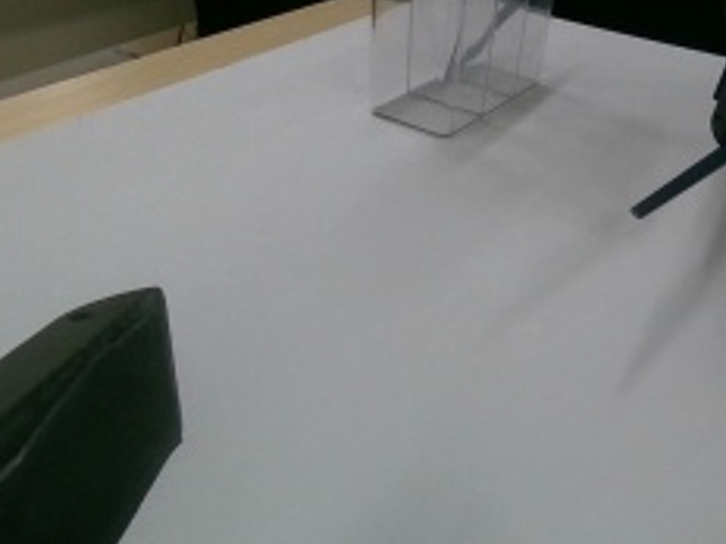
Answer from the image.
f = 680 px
1. Is the spot at (251, 129) or is the spot at (664, 248) the farther one from the camera? Tell me briefly.
Looks like the spot at (251, 129).
2. For this image, determine the depth of the spot at (48, 129). Answer in m. Tell me briefly.
Its depth is about 0.389 meters.
3. Less than 0.1 meters from the camera: is that where the spot at (317, 476) is? Write 1 for yes and 0 for no.
0
4. Is the spot at (286, 120) nearer to the point the photo was taken from than the spot at (614, 470)? Write 1 for yes and 0 for no.
0
5. For this image, determine the depth of the spot at (217, 192). Answer in m. Tell me briefly.
Around 0.343 meters.
